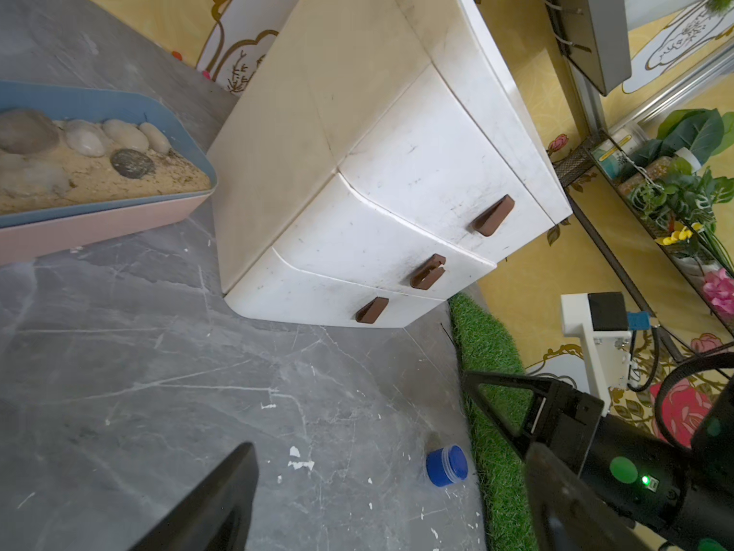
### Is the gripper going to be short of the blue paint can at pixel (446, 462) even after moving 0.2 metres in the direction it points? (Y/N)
N

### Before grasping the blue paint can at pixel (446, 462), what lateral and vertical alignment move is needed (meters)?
0.063 metres to the right; 0.228 metres down

